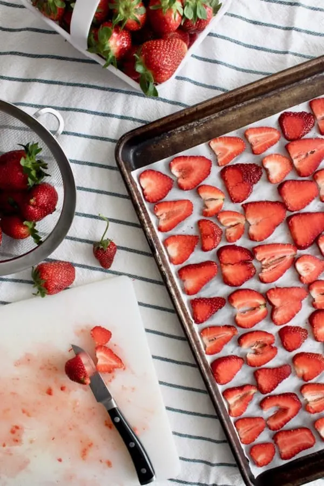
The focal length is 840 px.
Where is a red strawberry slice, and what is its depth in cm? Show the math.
Location: (190, 170)
Edges: (173, 174), (211, 166)
Size in the image = sqrt((211 - 173)^2 + (174 - 166)^2) = 39 px
True size: about 4.6 cm
Distance = focal length * true size / size in the image = 840 * 4.6 / 39 = 99.1 cm
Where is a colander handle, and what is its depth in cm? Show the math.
Location: (54, 115)
Edges: (40, 108), (63, 128)
Size in the image = sqrt((63 - 40)^2 + (128 - 108)^2) = 30 px
True size: about 3.5 cm
Distance = focal length * true size / size in the image = 840 * 3.5 / 30 = 98.0 cm
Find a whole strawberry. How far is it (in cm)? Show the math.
Location: (105, 249)
Edges: (103, 216), (105, 268)
Size in the image = sqrt((105 - 103)^2 + (268 - 216)^2) = 52 px
True size: about 6.1 cm
Distance = focal length * true size / size in the image = 840 * 6.1 / 52 = 98.5 cm
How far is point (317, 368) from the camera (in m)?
1.010
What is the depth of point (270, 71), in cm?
101.1
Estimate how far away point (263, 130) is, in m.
0.993
